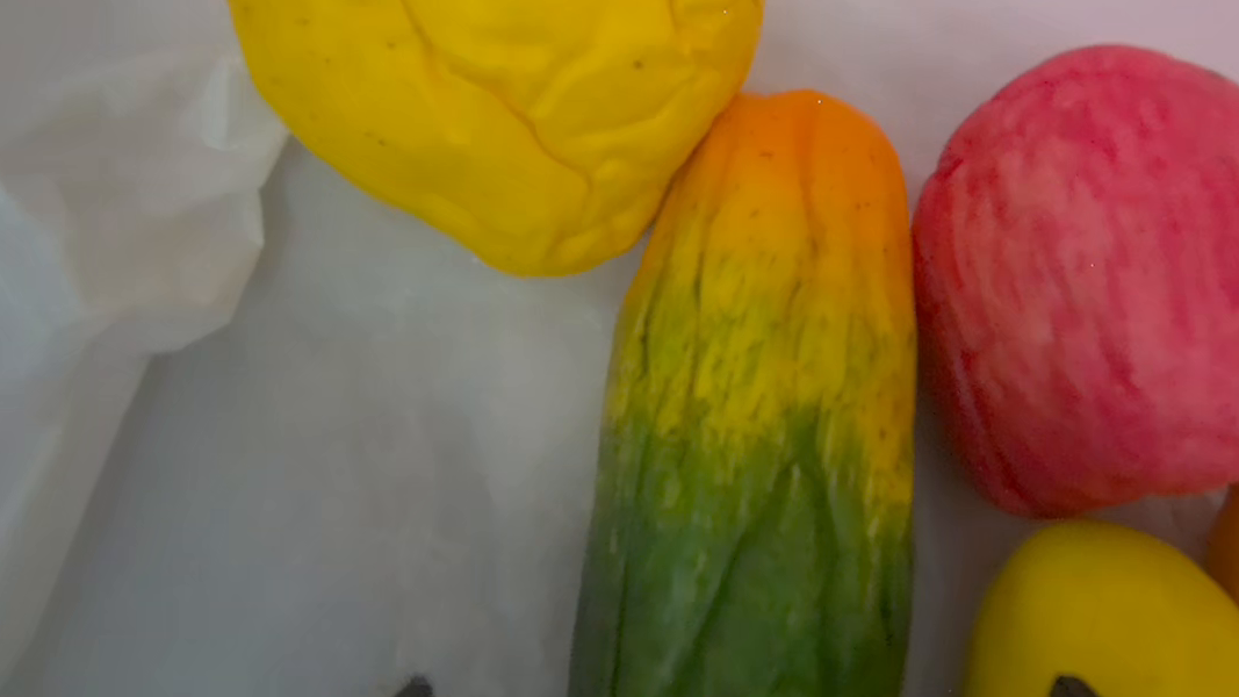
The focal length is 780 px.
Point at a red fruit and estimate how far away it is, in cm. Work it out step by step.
Location: (1167, 282)
Opposite edges: (1126, 47), (1201, 490)
Span in pixels = √((1201 - 1126)² + (490 - 47)²) = 449 px
Real span ≈ 5.8 cm
Distance from the camera = focal length · real span / span in pixels = 780 · 5.8 / 449 = 10.1 cm
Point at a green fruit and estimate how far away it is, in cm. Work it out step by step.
Location: (742, 611)
Opposite edges: (591, 530), (910, 575)
Span in pixels = √((910 - 591)² + (575 - 530)²) = 322 px
Real span ≈ 4.3 cm
Distance from the camera = focal length · real span / span in pixels = 780 · 4.3 / 322 = 10.4 cm
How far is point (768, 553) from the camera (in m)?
0.100
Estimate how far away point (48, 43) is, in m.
0.142
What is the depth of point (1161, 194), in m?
0.100
